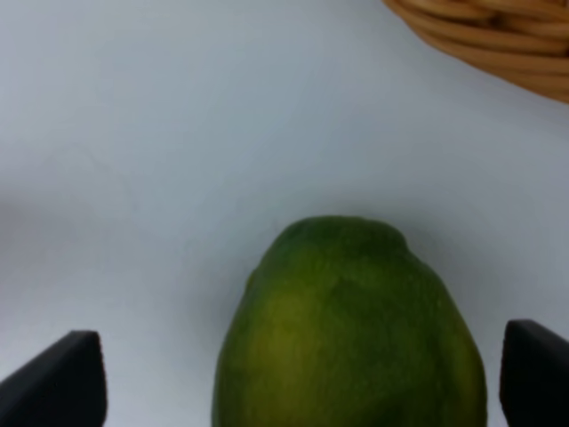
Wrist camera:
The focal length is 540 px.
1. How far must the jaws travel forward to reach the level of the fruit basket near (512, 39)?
1.0in along the approach axis.
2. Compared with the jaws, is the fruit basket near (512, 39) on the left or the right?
I'm going with right.
